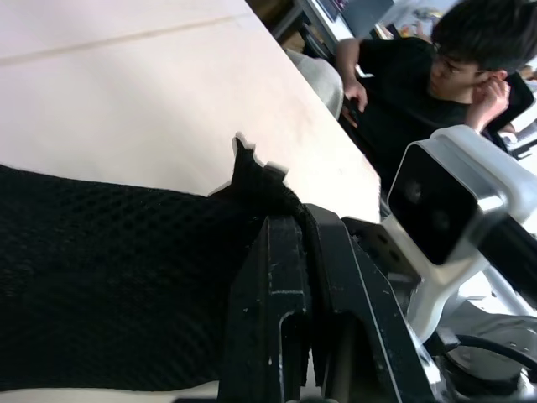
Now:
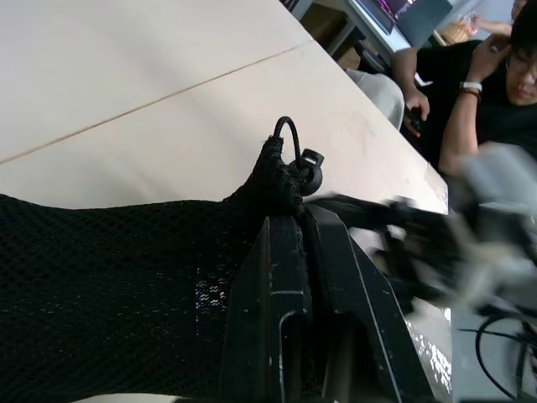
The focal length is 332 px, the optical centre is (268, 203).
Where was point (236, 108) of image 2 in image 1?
[155, 79]
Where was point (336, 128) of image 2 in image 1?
[271, 111]
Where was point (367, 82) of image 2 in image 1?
[307, 66]
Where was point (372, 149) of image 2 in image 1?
[308, 137]
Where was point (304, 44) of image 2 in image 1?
[241, 15]
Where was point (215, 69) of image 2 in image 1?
[131, 29]
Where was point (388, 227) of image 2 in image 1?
hidden
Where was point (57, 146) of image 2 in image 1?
out of view
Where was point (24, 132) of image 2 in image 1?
out of view
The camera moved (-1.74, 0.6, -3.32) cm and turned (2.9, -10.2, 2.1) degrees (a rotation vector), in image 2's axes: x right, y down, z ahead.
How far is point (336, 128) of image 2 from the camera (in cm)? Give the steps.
Match in image 1: (271, 111)
Lens distortion: small
Without the rotation = (271, 111) rotated by (-2.9, 10.2, -2.1) degrees = (327, 126)
Parallax in x = 327 − 336 = -9 px, too small to triangulate
Estimated depth ≈ 47.3 cm
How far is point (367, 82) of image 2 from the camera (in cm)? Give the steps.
Match in image 1: (307, 66)
Lens distortion: small
Without the rotation = (307, 66) rotated by (-2.9, 10.2, -2.1) degrees = (363, 78)
Parallax in x = 363 − 367 = -4 px, too small to triangulate
Estimated depth ≈ 72.7 cm
